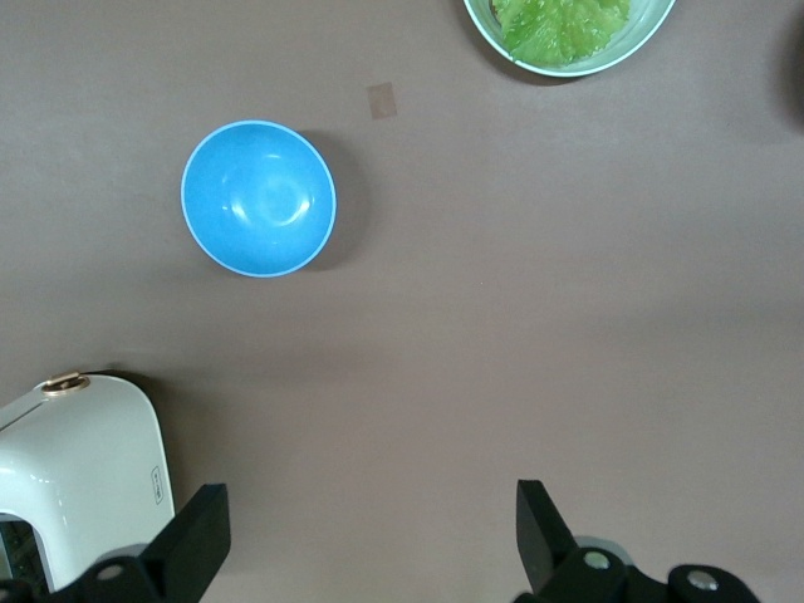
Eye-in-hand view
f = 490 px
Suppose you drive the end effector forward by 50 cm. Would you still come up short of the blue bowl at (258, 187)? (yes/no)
no
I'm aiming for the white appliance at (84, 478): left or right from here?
left
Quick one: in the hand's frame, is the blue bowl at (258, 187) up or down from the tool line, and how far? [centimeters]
up by 15.0 cm
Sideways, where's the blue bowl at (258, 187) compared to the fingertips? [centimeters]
left by 13.3 cm
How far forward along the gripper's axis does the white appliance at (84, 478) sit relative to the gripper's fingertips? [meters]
approximately 0.238 m
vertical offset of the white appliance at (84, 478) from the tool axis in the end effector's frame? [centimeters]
down by 10.5 cm
